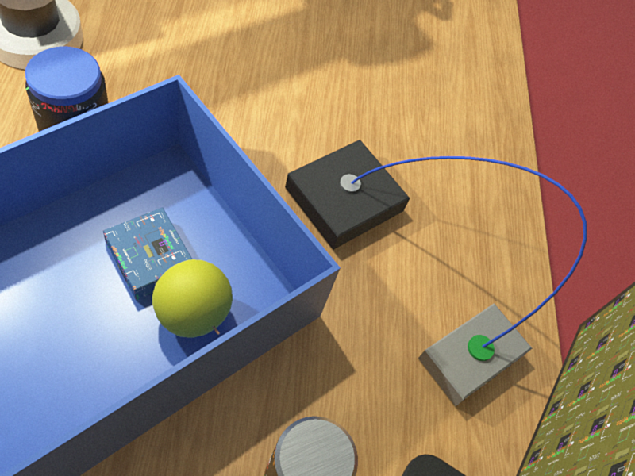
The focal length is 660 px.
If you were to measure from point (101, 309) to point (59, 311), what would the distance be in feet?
0.143

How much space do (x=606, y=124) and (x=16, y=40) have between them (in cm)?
169.3

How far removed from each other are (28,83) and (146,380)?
0.343 metres

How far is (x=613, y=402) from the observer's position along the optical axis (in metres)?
0.503

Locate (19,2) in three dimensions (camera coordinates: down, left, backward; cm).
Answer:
(-28.3, 35.8, -78.9)

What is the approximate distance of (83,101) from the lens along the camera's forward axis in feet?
2.359

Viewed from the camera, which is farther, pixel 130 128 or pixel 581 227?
pixel 581 227

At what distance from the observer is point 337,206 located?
2.629ft

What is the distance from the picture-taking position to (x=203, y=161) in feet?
2.653

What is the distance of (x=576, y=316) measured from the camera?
1.613 meters

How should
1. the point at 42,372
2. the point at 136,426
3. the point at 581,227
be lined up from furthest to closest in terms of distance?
the point at 581,227 → the point at 42,372 → the point at 136,426

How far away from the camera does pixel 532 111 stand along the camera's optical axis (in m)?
1.955

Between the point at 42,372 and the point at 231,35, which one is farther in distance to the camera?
the point at 231,35

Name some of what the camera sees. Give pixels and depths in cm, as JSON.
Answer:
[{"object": "box", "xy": [145, 250], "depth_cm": 73.4}]

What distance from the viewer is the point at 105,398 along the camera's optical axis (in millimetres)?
671

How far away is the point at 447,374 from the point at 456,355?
0.085 ft

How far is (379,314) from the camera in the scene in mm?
774

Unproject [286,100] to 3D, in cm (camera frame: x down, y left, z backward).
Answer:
(-19.3, 4.4, -92.2)
